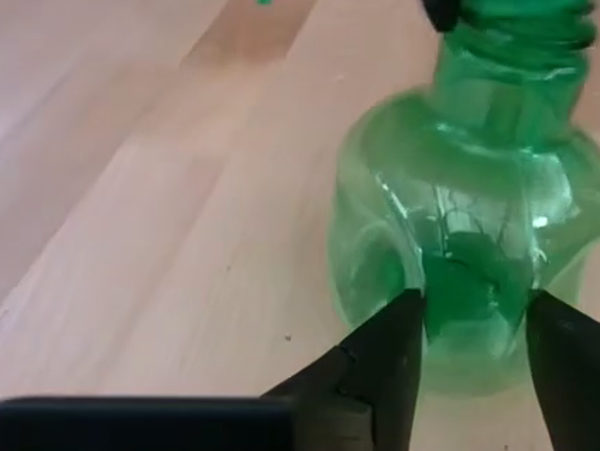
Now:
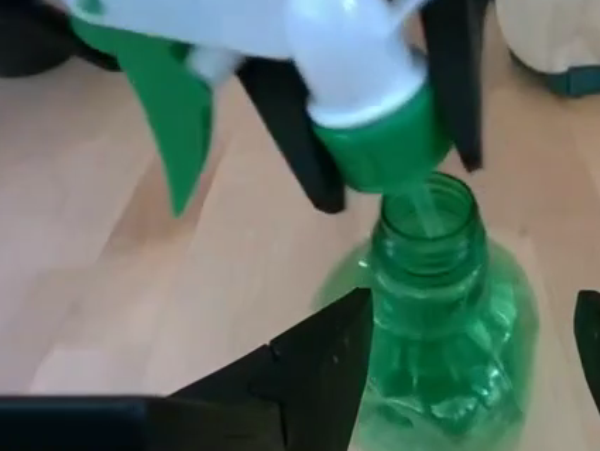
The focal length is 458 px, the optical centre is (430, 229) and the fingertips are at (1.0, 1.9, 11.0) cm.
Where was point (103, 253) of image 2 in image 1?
[187, 60]
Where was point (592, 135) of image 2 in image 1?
out of view
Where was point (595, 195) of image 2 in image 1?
out of view
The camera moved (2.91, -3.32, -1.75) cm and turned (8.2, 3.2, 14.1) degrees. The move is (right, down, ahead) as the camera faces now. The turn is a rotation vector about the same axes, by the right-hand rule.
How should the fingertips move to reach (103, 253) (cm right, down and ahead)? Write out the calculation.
Same point in image 1: (187, 60)
Lens distortion: small
Corrected for the turn = (187, 60) rotated by (-8.2, -3.2, -14.1) degrees = (136, 193)
Shift in y = 193 - 253 = -60 px
Pixels from centre = 193 - 229 = -36 px
Depth = (focal length * move down - pixels from centre * move ahead) / shift = (458 * (-3.32) - (-36) * (-1.75)) / (-60) = (-1520.56 - 63) / (-60) = -1583.56 / (-60) = 26.4 cm
Right of the camera: about -19.1 cm
Down from the camera: about 1.4 cm
From the fingertips = (right, down, depth) - fingertips = (-19.1, 1.4, 26.4) - (1.0, 1.9, 11.0) = (-20.1, -0.5, 15.4) cm
Between the fingers? no
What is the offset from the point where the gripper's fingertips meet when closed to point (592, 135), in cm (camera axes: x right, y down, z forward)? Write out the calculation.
Same point in image 1: out of view, so can't triangulate
Depth by eye: about 31.7 cm
Right of the camera = (x - centre x) * depth / focal length = (592 - 430) * 31.7 / 458 = 11.2 cm
Down from the camera = (y - centre y) * depth / focal length = (135 - 229) * 31.7 / 458 = -6.5 cm
From the fingertips = (right, down, depth) - fingertips = (11.2, -6.5, 31.7) - (1.0, 1.9, 11.0) = (10.2, -8.4, 20.7) cm
Between the fingers? no
